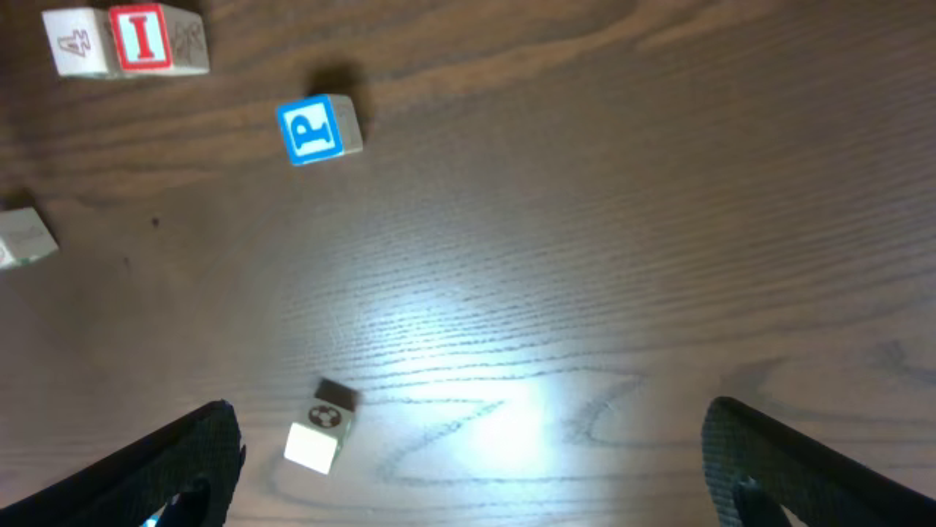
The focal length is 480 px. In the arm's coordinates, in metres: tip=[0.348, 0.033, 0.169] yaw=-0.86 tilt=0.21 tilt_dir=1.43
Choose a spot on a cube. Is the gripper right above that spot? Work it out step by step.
Cube: at (319, 129)
Spot straight below the gripper: (510, 237)
Offset right in the picture ~ -0.094 m
Offset up in the picture ~ 0.059 m
Picture right, in the arm's axes = (cos(yaw), sin(yaw)) = (cos(-0.86), sin(-0.86)) = (0.652, -0.758)
Picture up, in the arm's axes = (-sin(yaw), cos(yaw)) = (0.758, 0.652)
Move = offset right * picture right + offset up * picture up = -0.094 * (0.652, -0.758) + 0.059 * (0.758, 0.652) = (-0.017, 0.110) m
Goal = tip + move = (0.348, 0.033) + (-0.017, 0.110) = (0.331, 0.143) m
Length of the move = sqrt((-0.017)**2 + 0.110**2) = 0.111 m
Lined up (within 0.02 m)? 0.111 >= 0.02, so no
